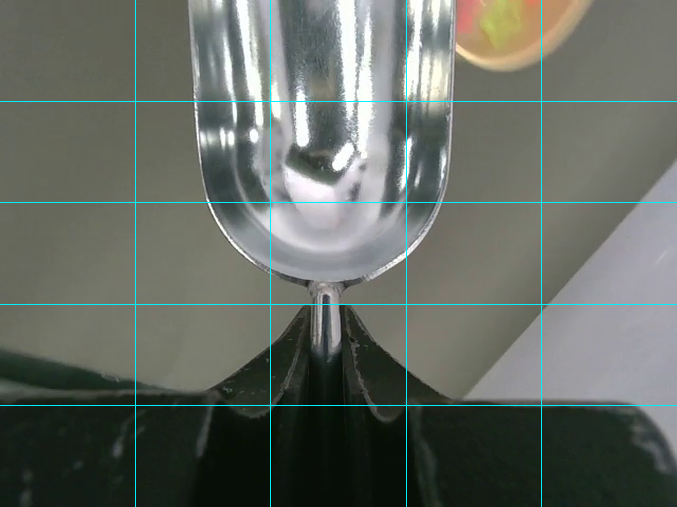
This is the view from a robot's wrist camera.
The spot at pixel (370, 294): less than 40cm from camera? Yes
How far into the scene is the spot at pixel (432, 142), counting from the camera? 10.6cm
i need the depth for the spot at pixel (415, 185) 10.9cm
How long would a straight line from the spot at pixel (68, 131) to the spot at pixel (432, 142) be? 15.5cm
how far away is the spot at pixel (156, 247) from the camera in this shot 20.8cm
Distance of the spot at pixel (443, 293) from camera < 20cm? No
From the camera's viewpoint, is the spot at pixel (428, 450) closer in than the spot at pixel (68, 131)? Yes
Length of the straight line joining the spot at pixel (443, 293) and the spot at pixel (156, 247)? 18.1cm
